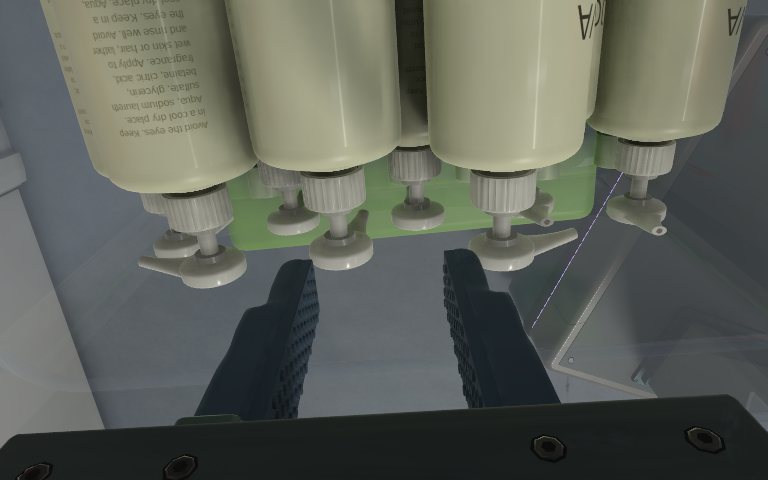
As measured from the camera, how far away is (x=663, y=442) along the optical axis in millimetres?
66

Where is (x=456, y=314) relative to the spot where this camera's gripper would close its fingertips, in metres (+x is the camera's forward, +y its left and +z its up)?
(-0.036, -0.020, -0.006)

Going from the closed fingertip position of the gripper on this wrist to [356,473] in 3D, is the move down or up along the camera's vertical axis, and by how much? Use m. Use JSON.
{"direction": "down", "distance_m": 0.017}

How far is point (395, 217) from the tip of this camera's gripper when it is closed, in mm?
123

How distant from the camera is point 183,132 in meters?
0.189

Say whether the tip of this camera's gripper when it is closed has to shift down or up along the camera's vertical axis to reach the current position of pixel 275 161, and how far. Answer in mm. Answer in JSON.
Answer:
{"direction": "up", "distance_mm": 45}

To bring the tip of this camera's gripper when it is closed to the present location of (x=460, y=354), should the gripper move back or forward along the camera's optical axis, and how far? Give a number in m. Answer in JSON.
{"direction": "back", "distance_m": 0.040}

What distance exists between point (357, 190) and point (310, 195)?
21mm

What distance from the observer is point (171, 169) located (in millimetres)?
193

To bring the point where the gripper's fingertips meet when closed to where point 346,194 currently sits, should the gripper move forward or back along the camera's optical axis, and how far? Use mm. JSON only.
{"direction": "forward", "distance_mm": 56}

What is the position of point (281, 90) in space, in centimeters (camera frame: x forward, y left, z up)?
(18.2, 3.8, 5.5)

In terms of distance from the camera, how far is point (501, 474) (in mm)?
63

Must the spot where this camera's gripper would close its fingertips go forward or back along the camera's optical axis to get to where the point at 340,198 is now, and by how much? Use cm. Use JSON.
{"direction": "forward", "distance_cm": 5.6}

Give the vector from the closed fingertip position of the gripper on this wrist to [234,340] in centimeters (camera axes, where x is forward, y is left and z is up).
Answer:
(-4.4, 3.5, -1.1)

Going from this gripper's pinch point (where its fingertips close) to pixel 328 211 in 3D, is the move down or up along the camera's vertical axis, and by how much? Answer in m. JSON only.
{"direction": "up", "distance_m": 0.026}

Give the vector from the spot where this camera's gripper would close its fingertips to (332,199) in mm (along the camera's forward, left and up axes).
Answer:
(55, 21, 31)

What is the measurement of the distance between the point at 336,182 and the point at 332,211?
0.014 metres

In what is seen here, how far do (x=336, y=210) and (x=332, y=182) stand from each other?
13mm

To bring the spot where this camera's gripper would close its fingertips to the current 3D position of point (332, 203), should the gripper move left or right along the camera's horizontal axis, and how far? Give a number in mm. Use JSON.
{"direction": "left", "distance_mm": 22}

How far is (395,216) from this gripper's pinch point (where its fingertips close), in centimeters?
12.3
